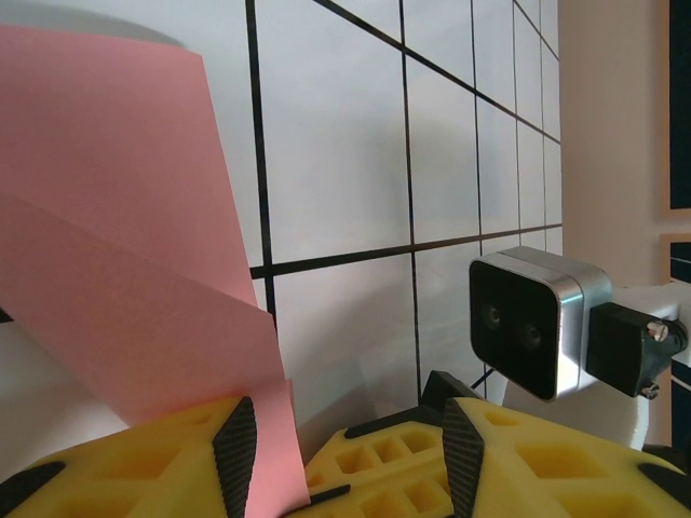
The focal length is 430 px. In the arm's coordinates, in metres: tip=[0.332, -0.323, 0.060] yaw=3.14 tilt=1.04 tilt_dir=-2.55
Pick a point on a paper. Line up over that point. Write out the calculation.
Paper: at (82, 132)
Going straight down, the gripper lands at: (208, 384)
Error right in the picture ~ -0.038 m
Error up in the picture ~ 0.062 m
Picture right, in the arm's axes = (cos(yaw), sin(yaw)) = (cos(3.14), sin(3.14)) = (-1.000, 0.002)
Picture up, in the arm's axes = (-sin(yaw), cos(yaw)) = (-0.002, -1.000)
Move = error right * picture right + error up * picture up = -0.038 * (-1.000, 0.002) + 0.062 * (-0.002, -1.000) = (0.038, -0.062) m
Target = tip + move = (0.332, -0.323) + (0.038, -0.062) = (0.370, -0.385) m
Distance to move = sqrt(0.038**2 + (-0.062)**2) = 0.073 m
Lined up already (within 0.02 m)? 0.073 >= 0.02, so no
